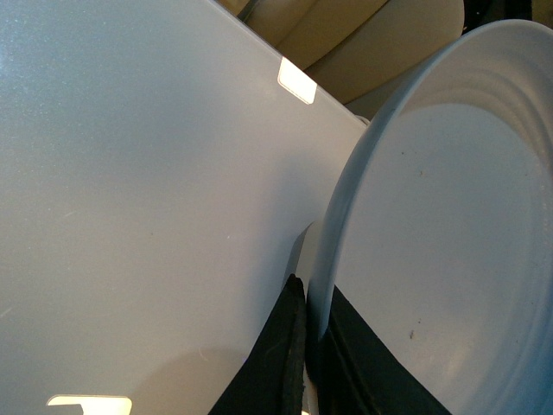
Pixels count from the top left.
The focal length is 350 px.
<question>In terms of distance to the camera, which is greater: the spot at pixel (263, 102) or the plate at pixel (432, 226)?</question>
<answer>The spot at pixel (263, 102), by depth.</answer>
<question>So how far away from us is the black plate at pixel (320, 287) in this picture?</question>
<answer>I don't see any black plate in this image.</answer>
